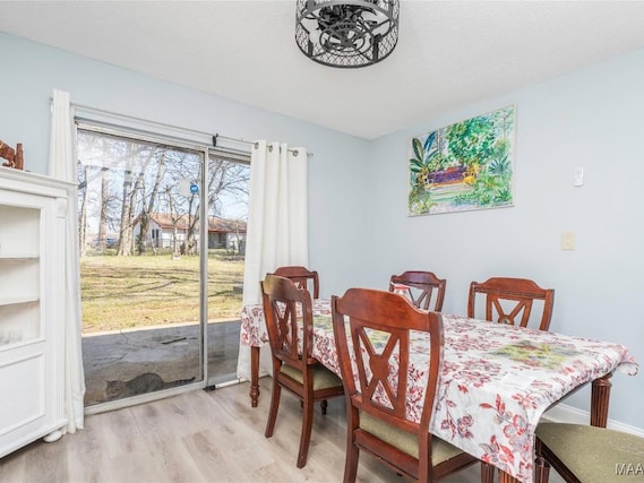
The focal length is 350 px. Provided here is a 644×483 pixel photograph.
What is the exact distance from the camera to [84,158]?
2347mm

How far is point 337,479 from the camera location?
169 cm

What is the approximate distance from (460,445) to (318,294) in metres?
2.04

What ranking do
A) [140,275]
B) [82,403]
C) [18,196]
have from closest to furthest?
[18,196], [82,403], [140,275]

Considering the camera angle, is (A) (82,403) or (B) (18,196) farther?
(A) (82,403)

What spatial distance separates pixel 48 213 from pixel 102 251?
54 centimetres

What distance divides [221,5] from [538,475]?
2.44m

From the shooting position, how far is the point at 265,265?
2.98 meters

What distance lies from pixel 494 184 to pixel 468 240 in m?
0.48

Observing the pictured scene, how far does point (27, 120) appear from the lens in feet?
6.85

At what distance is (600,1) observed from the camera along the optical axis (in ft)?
5.42

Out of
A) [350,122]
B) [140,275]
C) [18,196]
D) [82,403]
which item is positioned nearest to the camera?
[18,196]

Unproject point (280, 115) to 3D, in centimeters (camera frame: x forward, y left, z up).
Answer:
(316, 38, 114)

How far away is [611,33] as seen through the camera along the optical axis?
189 centimetres

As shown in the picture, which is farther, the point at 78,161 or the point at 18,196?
the point at 78,161

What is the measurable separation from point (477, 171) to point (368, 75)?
45.6 inches

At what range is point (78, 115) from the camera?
7.40ft

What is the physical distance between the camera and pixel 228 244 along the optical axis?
2.99 m

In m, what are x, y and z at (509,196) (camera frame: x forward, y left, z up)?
(2.61, -1.41, 0.34)

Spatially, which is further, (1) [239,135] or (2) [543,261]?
(1) [239,135]

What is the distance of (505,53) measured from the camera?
212 centimetres

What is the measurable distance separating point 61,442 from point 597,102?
149 inches

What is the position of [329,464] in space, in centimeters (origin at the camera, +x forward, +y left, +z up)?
(181, -4, -115)
